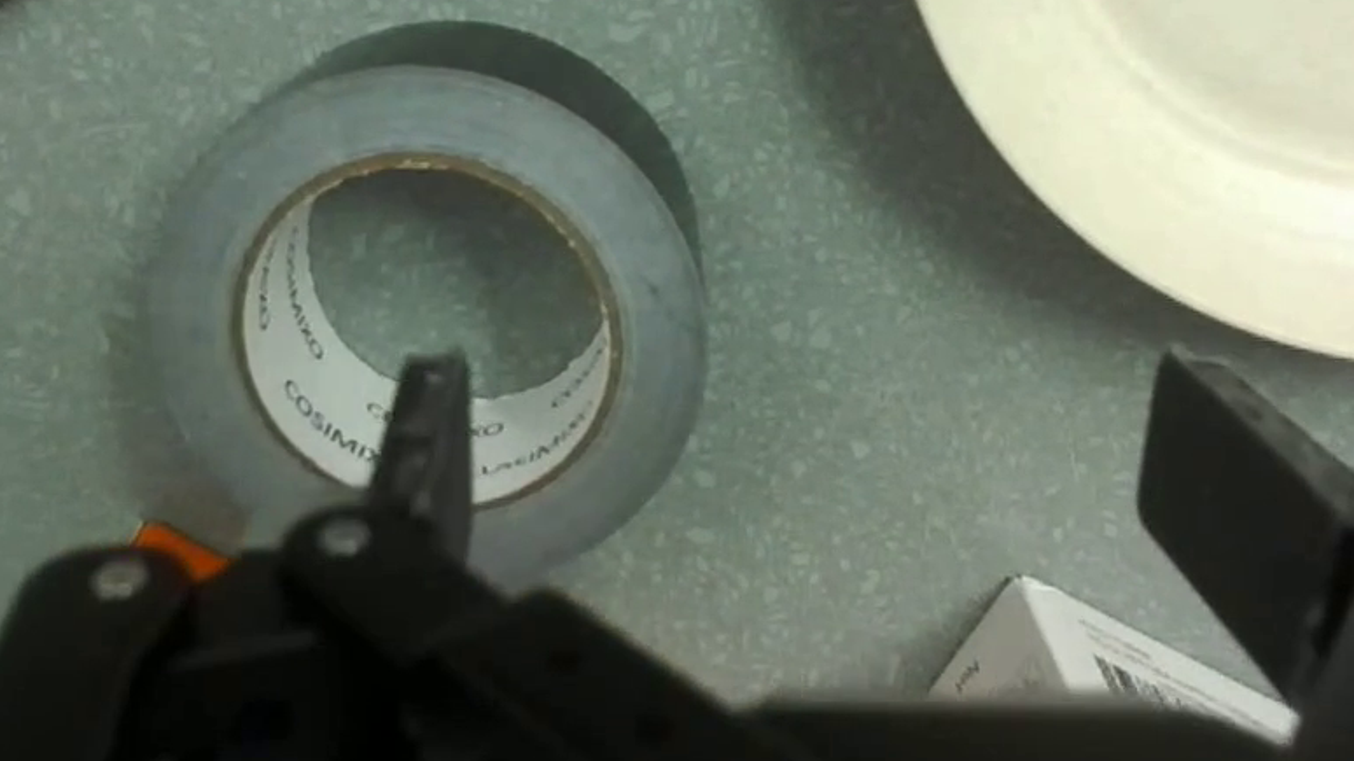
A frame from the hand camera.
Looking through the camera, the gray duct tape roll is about 0.278 m away.
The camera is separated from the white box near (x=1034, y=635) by 0.308 m.
